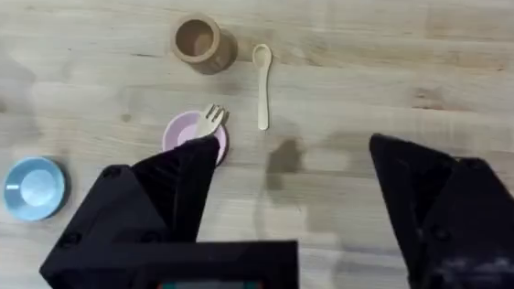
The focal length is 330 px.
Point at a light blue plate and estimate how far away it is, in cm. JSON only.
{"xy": [34, 187], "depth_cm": 42.4}
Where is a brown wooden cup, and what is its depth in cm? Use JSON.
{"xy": [202, 43], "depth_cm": 42.6}
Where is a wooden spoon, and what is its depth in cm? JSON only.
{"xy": [262, 51], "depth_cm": 43.1}
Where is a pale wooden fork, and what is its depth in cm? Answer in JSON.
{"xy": [212, 113], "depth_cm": 41.1}
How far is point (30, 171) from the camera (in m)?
0.426
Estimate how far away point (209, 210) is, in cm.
41.4
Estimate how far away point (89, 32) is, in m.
0.448
